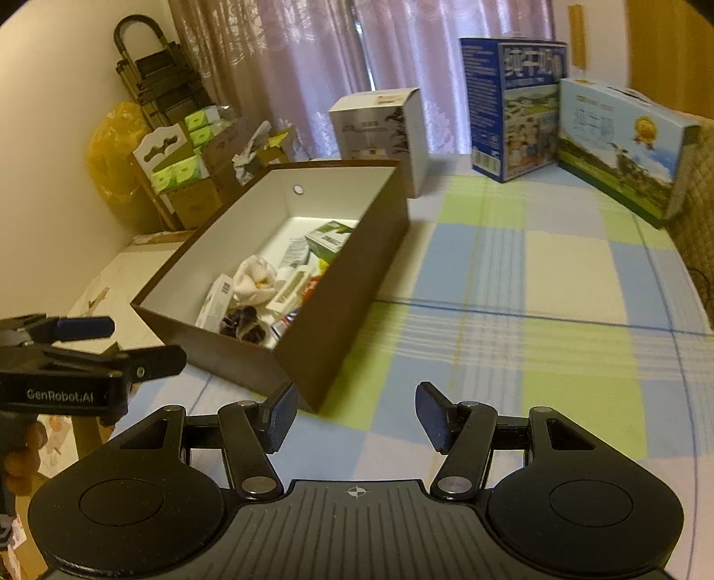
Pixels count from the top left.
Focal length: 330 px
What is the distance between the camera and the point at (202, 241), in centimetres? 44.0 centimetres
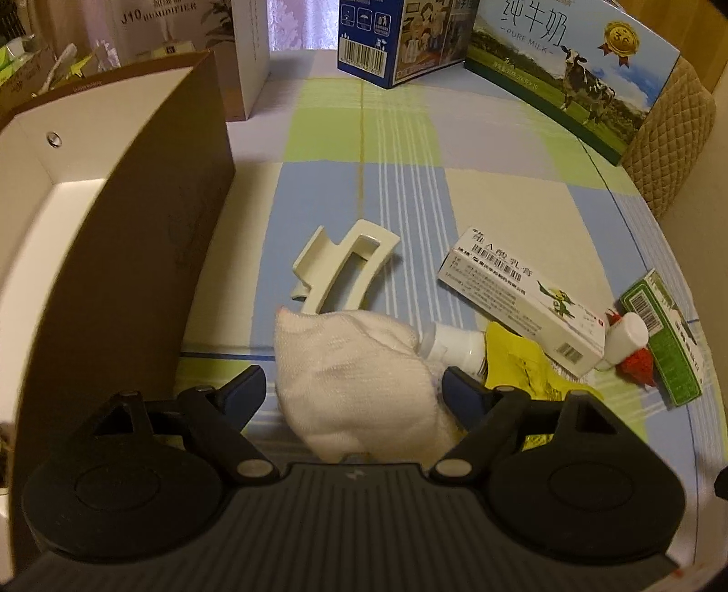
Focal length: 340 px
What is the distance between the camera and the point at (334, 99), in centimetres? 34.1 centimetres
